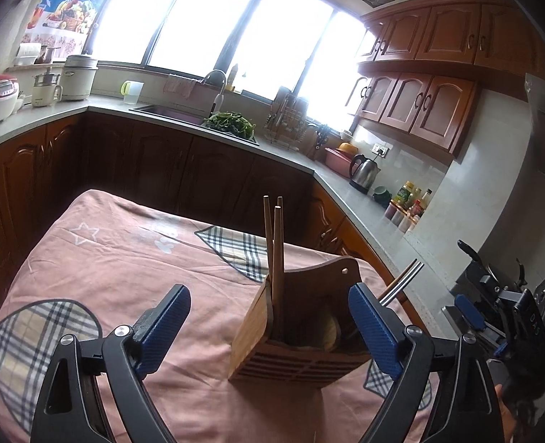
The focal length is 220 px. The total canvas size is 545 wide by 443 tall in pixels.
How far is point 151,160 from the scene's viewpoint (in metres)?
1.07

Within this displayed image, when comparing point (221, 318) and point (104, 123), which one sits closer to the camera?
point (221, 318)

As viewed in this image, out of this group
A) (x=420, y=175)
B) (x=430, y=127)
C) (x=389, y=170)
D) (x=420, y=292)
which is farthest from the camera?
(x=389, y=170)

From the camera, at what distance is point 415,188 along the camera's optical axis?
44.55 inches

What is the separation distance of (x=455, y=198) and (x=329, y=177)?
2.459 feet

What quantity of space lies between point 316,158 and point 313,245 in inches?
33.12

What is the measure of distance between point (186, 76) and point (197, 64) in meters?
0.14

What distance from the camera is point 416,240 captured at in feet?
2.80

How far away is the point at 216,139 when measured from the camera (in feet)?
3.55

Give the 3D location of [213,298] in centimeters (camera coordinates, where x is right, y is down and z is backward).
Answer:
(-9.0, 11.8, -31.9)

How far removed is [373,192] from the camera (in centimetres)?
143.3

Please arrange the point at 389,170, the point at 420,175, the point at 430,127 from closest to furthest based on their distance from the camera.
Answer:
the point at 430,127, the point at 420,175, the point at 389,170

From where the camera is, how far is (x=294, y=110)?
1419mm

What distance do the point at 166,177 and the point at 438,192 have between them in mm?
1400

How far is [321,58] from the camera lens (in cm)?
153.9

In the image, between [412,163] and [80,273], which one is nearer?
[80,273]

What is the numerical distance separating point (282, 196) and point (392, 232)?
66.9 cm

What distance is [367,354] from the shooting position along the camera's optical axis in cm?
19.5

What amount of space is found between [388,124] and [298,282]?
127.7 centimetres

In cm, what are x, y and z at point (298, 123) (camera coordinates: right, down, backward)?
(18.6, -70.0, -146.8)

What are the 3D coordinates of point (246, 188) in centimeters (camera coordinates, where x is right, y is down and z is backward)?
(-14.9, -19.0, -126.8)

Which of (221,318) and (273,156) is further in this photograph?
(273,156)

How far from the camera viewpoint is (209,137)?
106.6cm
